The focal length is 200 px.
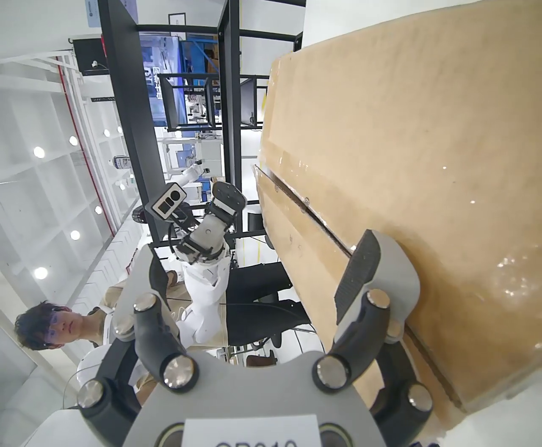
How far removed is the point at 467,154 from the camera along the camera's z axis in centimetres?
6.0

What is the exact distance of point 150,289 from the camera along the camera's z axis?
0.268 ft

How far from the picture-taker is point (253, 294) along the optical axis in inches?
36.93

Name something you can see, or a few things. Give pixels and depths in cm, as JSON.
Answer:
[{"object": "box", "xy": [381, 126], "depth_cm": 9.3}]

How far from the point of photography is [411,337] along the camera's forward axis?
0.087 meters

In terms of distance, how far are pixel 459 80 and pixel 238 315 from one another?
950 millimetres

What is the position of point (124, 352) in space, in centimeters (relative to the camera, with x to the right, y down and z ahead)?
(-4.7, 4.4, 6.7)

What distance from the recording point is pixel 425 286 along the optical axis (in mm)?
80

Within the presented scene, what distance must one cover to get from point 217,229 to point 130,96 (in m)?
0.584

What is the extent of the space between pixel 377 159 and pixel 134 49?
93.6 cm

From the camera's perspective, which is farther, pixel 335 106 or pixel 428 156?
pixel 335 106

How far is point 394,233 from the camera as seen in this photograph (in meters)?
0.092

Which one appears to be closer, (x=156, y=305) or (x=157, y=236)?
(x=156, y=305)

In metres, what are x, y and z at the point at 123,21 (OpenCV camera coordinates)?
(-0.425, -0.609, 0.558)

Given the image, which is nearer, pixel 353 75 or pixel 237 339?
pixel 353 75

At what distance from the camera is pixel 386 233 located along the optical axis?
9.6 cm

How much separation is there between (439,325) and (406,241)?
34mm

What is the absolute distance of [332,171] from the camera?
0.134 metres
